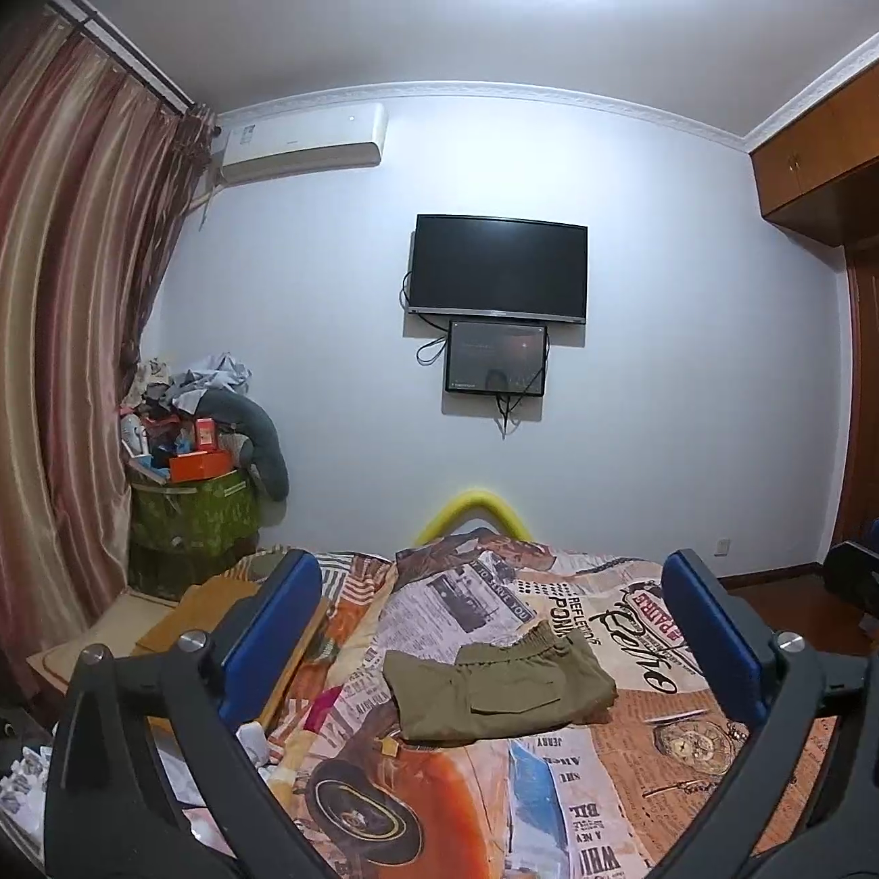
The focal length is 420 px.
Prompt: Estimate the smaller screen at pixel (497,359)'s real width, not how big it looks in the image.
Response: About 39 centimetres

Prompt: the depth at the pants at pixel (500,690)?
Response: About 49 centimetres

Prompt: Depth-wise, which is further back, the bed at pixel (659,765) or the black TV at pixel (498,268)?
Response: The black TV

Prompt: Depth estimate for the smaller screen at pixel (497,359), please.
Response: About 163 centimetres

